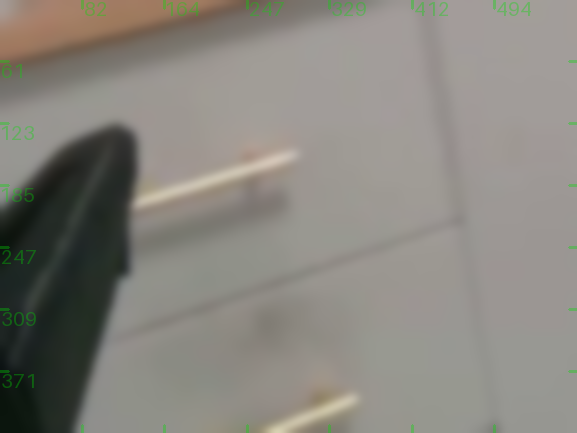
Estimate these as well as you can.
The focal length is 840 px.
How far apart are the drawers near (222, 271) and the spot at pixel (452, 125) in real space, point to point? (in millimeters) 208 millimeters.
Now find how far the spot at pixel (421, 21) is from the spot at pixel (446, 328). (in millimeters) 271 millimeters.
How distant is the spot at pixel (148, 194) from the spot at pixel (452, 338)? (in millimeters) 296 millimeters.
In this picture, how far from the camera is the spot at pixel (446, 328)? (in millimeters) 723 millimeters.
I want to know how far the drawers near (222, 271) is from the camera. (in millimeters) 647 millimeters.
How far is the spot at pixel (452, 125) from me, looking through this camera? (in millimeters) 645 millimeters.
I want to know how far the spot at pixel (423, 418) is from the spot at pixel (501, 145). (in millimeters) 262 millimeters.
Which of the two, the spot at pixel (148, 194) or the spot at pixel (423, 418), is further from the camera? The spot at pixel (423, 418).
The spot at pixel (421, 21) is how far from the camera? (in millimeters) 602 millimeters.
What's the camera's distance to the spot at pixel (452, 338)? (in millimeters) 730 millimeters.
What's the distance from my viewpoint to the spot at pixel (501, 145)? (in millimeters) 664 millimeters.
